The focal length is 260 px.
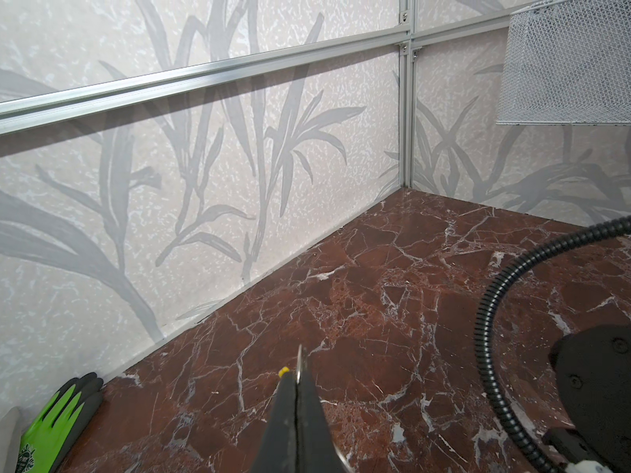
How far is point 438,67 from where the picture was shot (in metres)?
0.707

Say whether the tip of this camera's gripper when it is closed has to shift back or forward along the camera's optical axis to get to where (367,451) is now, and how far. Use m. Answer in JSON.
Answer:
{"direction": "forward", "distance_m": 0.216}

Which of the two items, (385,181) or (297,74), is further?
(385,181)

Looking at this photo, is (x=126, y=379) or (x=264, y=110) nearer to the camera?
(x=126, y=379)

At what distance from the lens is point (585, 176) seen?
600 millimetres

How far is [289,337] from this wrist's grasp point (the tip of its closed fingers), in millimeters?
379

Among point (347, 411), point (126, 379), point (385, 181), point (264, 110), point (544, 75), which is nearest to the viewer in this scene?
point (347, 411)

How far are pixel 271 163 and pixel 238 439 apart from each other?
0.463m

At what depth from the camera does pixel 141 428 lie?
36.2 centimetres

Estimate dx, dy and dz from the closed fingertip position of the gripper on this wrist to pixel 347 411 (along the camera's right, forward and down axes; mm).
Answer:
(48, 254, 161)

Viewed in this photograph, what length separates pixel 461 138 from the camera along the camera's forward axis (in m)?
0.744

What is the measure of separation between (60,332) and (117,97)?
0.357 meters

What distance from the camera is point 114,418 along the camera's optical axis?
0.378 metres

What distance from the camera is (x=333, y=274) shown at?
56.8 cm

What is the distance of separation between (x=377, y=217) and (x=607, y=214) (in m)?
0.466

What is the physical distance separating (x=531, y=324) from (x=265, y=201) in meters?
0.506

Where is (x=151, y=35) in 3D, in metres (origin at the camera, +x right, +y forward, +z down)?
(-0.246, 0.379, -0.282)

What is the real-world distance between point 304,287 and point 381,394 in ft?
0.793

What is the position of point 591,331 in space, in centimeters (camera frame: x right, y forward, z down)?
(14.2, 14.7, 4.6)

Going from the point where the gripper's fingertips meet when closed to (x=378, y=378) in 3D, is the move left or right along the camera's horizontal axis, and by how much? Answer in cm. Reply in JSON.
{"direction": "right", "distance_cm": 9.4}

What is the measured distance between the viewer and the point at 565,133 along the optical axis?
59.4 centimetres

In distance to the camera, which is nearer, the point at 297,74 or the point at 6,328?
the point at 6,328

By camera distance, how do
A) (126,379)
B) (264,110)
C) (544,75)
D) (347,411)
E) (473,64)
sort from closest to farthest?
(347,411) < (126,379) < (264,110) < (544,75) < (473,64)

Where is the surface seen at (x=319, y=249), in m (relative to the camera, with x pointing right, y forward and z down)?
(0.007, 0.653, 0.029)

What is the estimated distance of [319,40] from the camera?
568mm

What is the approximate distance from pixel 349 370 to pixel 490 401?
0.247 m

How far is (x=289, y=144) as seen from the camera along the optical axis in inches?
23.42
